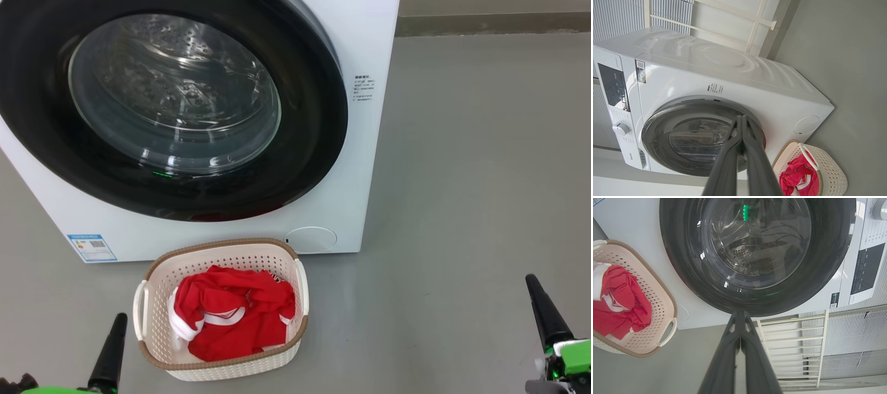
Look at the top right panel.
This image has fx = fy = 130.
Operator: Any idea how wide the white dial at (620,128) is? In centimetres, please. Just the number.
Robot: 5.2
Operator: How far apart are the dark control panel at (614,86) and the white dial at (620,128) in real space, point to point? In centimetres, please. Just the number.
Robot: 16.9
Operator: How far is the dark control panel at (614,86) from where the picture was taken? In centimetres, please. Just the number.
Robot: 41.9
